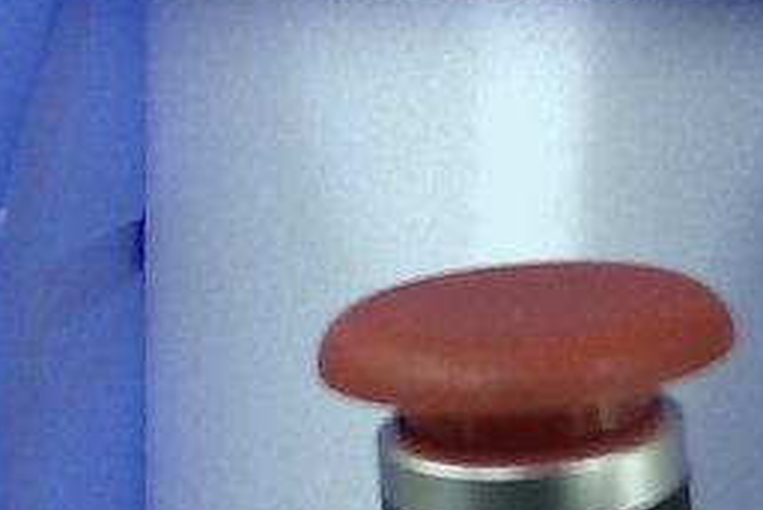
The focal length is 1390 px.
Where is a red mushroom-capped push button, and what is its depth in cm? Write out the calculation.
Pixel: (499, 362)
Edges: (331, 385), (736, 331)
Span in the image = √((736 - 331)² + (385 - 331)²) = 409 px
Physical span ≈ 4.5 cm
Depth = focal length × physical span / span in the image = 1390 × 4.5 / 409 = 15.3 cm
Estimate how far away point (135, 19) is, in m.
0.286
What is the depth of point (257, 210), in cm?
30.5
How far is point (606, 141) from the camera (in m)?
0.309
